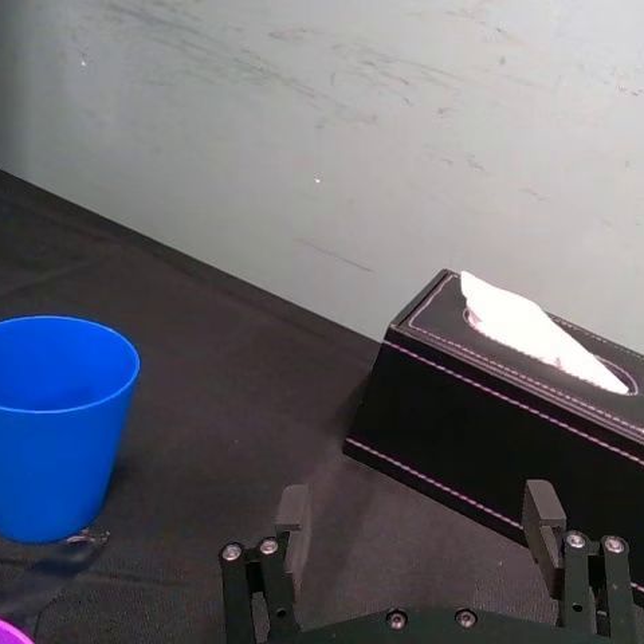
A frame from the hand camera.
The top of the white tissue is 4.4 in above the tabletop.
